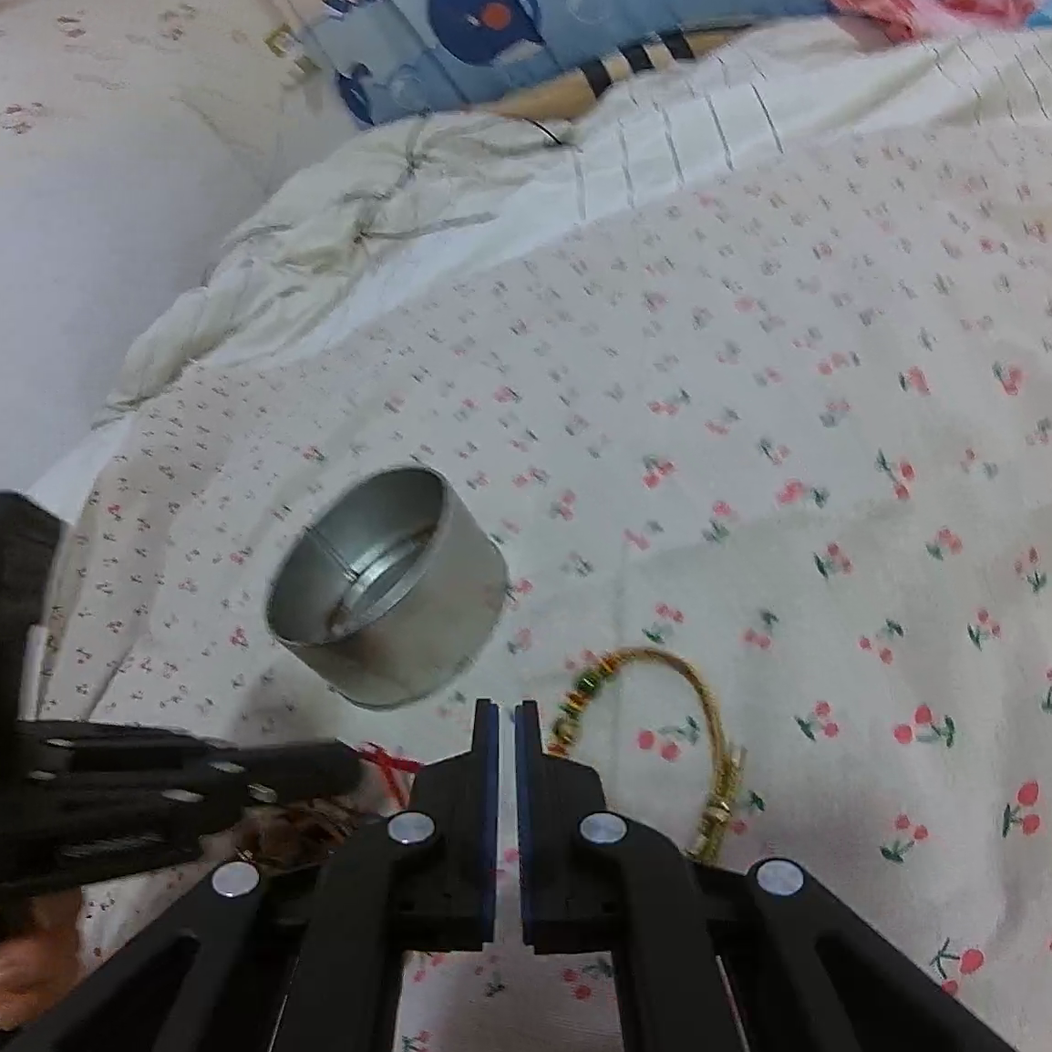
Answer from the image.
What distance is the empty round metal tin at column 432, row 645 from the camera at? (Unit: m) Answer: 0.228 metres
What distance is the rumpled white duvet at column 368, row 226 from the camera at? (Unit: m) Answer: 0.732 metres
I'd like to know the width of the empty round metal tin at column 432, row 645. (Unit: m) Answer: 0.094 metres
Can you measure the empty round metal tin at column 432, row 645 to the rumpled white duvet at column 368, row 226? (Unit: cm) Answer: 79.3 centimetres
